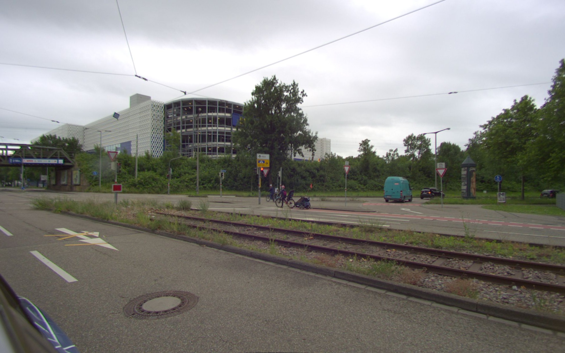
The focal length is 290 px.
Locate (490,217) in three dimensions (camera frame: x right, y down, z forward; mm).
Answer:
(12236, 2355, 16910)

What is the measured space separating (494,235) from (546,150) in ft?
99.2

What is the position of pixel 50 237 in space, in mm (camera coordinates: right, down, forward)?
(-6427, 1688, 8277)

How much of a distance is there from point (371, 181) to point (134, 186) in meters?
47.3

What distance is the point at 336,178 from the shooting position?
54597mm

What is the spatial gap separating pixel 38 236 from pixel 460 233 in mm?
12901

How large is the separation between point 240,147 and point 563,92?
161 ft

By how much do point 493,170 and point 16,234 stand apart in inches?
3100

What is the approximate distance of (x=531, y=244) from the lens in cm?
721

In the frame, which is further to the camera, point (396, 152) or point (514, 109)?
point (396, 152)

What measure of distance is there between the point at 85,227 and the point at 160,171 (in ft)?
153

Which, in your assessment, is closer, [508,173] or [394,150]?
[394,150]

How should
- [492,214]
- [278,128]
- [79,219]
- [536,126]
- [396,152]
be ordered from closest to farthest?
[79,219] < [492,214] < [536,126] < [278,128] < [396,152]

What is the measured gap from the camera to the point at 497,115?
39.9 meters

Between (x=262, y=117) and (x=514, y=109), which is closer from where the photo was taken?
(x=514, y=109)

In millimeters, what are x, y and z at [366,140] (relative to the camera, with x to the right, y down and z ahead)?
(19094, -7285, 63440)

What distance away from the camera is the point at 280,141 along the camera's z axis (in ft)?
183

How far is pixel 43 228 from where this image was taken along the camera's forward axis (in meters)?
10.0

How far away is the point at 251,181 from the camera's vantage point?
57.8 metres

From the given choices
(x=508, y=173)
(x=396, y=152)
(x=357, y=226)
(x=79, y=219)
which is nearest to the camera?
(x=357, y=226)

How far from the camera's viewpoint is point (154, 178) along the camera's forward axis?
5044 cm

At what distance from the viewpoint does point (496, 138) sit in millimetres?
37381

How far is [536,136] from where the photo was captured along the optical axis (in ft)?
123
